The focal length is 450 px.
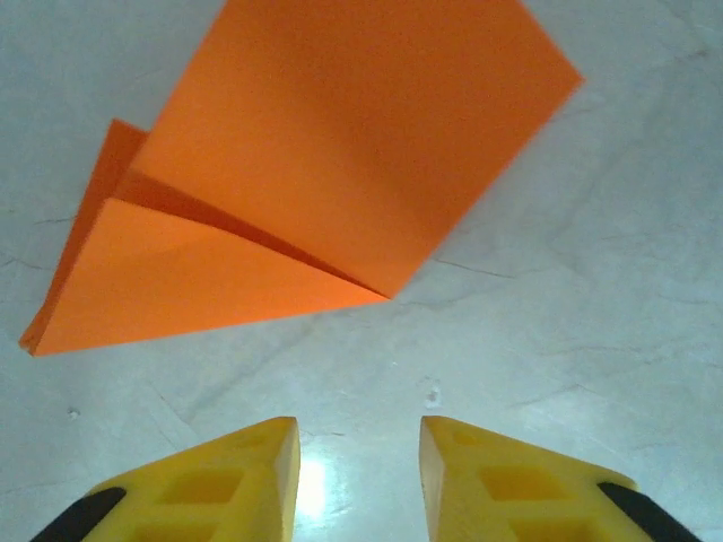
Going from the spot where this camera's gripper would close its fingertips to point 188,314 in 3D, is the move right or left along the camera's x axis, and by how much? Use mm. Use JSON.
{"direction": "left", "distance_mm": 61}

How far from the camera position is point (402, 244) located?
16.4cm

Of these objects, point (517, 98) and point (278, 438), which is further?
point (517, 98)

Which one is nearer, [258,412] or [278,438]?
[278,438]

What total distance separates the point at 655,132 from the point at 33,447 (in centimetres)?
26.5

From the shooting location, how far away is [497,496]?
0.071 m

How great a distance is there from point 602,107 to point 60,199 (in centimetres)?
20.2

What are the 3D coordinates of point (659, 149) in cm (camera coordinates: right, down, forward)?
(11.3, -4.6, 16.4)

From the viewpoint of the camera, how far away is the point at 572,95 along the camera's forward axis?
0.528 ft

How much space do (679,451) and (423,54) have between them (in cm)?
18.3

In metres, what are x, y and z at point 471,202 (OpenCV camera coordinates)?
(0.043, -0.026, 0.164)

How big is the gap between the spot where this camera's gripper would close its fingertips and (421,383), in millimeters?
82

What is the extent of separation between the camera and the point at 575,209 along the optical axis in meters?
0.165

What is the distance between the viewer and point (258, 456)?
0.072 meters

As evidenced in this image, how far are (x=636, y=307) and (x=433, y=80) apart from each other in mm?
115

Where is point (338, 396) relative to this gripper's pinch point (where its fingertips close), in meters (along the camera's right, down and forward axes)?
(-0.007, 0.013, 0.078)

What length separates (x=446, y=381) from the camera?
17.1cm

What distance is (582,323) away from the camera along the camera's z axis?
170 mm

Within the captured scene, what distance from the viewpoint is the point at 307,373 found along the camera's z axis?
16.9 centimetres

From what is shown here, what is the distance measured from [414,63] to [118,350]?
150 millimetres

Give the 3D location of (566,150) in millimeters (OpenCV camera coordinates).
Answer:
(78, -45, 163)

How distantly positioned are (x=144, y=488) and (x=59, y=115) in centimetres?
14.9

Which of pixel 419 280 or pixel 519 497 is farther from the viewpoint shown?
pixel 419 280

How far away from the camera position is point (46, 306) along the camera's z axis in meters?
0.158

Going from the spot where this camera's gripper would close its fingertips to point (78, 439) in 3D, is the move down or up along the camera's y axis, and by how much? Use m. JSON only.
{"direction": "down", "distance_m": 0.030}
